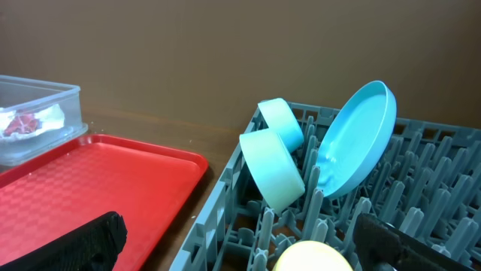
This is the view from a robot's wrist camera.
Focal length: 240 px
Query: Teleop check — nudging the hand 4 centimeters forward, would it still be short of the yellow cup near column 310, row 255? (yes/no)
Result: Yes.
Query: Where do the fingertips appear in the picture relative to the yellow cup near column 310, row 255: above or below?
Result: Above.
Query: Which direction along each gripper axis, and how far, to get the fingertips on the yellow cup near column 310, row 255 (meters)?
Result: right 0.052 / down 0.083 / forward 0.053
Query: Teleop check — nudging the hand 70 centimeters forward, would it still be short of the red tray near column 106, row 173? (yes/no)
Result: No.
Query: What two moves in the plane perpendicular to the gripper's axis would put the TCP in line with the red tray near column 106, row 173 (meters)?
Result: left 0.235 / down 0.169
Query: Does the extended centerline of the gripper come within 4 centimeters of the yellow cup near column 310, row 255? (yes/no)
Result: No.
